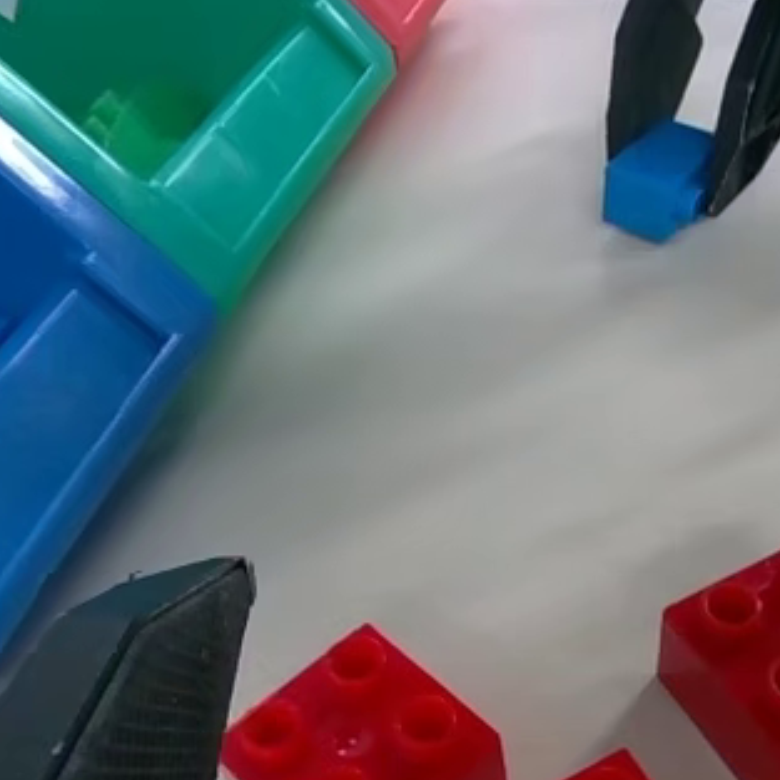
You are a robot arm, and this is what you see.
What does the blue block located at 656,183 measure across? 2.6 cm
